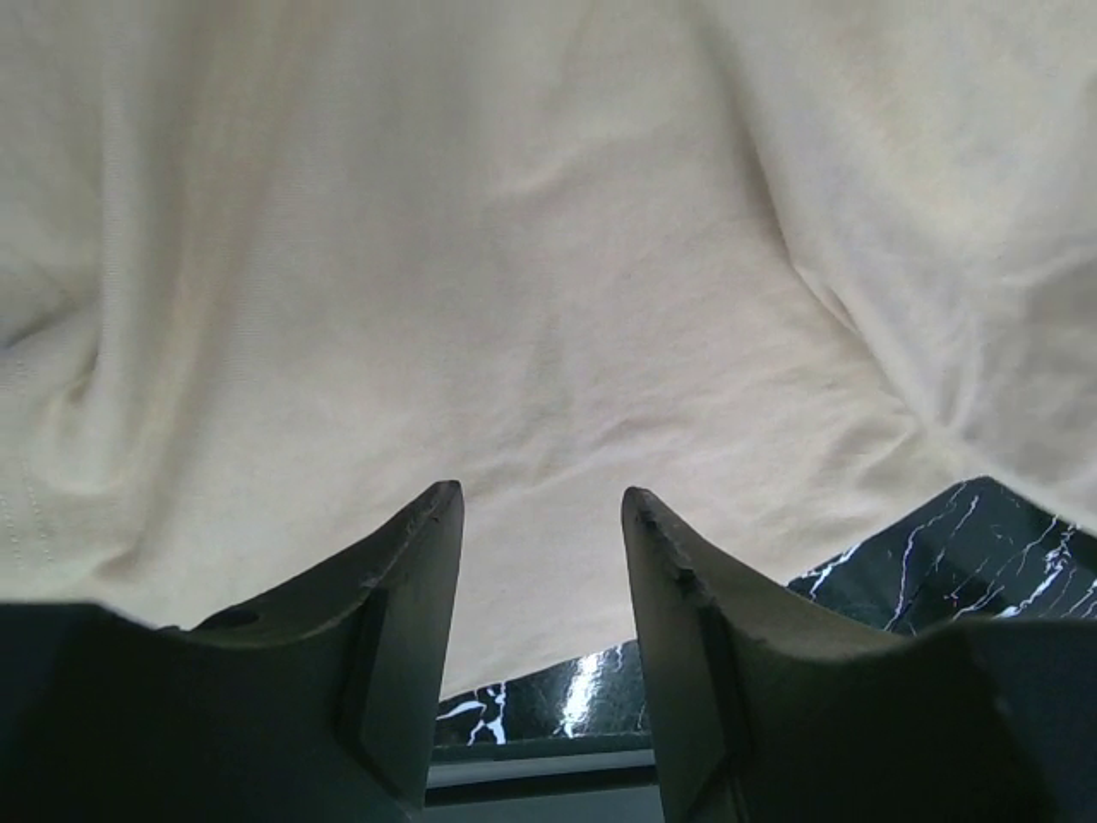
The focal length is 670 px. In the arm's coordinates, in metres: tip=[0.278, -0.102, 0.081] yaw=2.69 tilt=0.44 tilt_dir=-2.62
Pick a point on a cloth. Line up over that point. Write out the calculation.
Cloth: at (744, 258)
Where the gripper would land: (485, 370)
Gap right in the picture ≈ 0.085 m
Gap up in the picture ≈ 0.031 m
Picture right, in the arm's axes = (cos(yaw), sin(yaw)) = (cos(2.69), sin(2.69)) = (-0.900, 0.436)
Picture up, in the arm's axes = (-sin(yaw), cos(yaw)) = (-0.436, -0.900)
Move = gap right · picture right + gap up · picture up = 0.085 · (-0.900, 0.436) + 0.031 · (-0.436, -0.900) = (-0.090, 0.009) m
New position = tip + move = (0.278, -0.102) + (-0.090, 0.009) = (0.188, -0.093) m
Length of the move = √((-0.090)² + 0.009²) = 0.090 m
Lined up before the move (within 0.02 m)? 0.090 ≥ 0.02, so no
